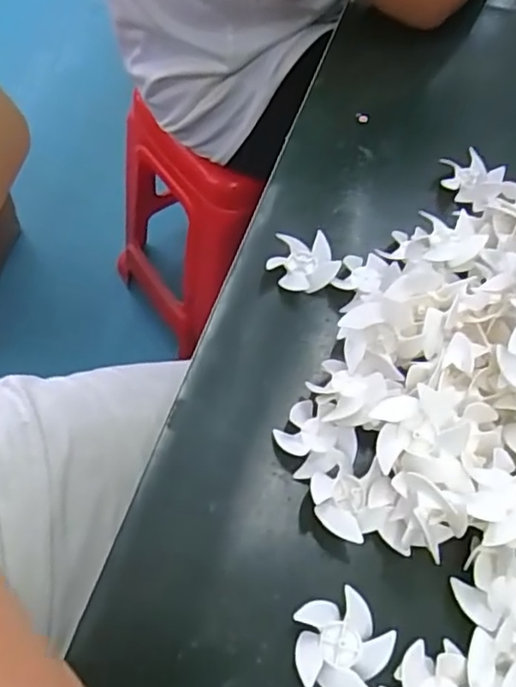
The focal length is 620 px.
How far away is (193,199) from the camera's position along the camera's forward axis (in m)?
0.875

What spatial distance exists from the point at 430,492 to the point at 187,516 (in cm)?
11.8

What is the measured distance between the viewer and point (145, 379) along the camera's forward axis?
0.535 m

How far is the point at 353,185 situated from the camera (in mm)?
426

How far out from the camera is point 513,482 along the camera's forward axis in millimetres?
277

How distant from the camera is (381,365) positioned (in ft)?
1.055

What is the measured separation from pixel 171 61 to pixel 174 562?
1.902 ft

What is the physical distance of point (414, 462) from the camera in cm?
28.5

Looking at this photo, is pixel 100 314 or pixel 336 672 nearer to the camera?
pixel 336 672

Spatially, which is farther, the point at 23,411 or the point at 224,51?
the point at 224,51

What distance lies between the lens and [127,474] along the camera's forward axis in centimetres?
44.9

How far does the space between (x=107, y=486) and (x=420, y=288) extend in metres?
0.260

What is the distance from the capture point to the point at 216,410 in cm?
33.9

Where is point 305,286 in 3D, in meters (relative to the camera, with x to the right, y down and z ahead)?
(0.028, -0.034, 0.364)

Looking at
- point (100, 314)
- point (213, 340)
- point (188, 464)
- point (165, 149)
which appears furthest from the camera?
point (100, 314)

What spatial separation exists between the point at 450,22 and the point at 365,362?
363 millimetres

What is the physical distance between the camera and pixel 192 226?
0.911m

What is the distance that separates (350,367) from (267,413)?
0.051 meters

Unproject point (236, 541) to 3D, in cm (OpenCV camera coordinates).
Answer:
(-1.0, 9.6, 30.8)

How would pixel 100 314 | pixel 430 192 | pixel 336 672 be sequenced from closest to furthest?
pixel 336 672 → pixel 430 192 → pixel 100 314

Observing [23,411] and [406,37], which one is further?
[406,37]

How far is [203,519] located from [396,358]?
0.127 meters

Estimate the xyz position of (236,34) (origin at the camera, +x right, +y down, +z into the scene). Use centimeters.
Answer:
(-2.3, -32.7, 64.7)
